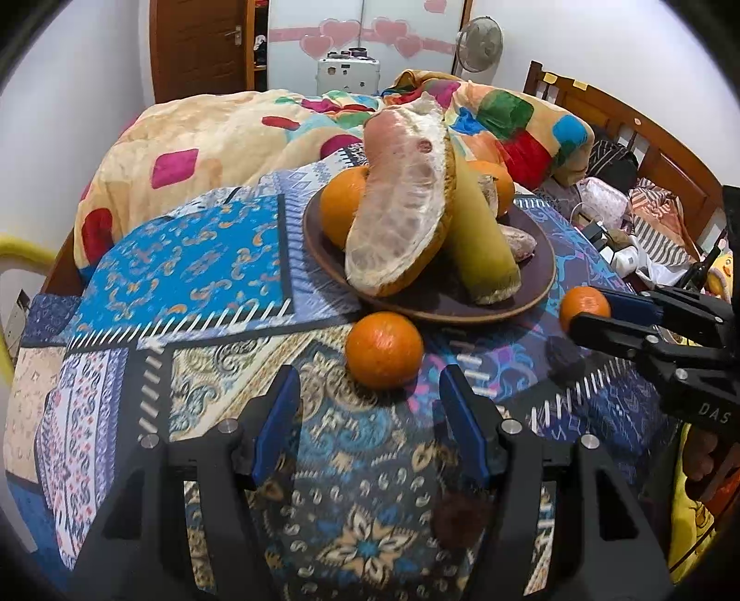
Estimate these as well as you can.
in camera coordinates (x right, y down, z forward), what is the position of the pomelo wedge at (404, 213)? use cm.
(1.6, -4.0, 13.0)
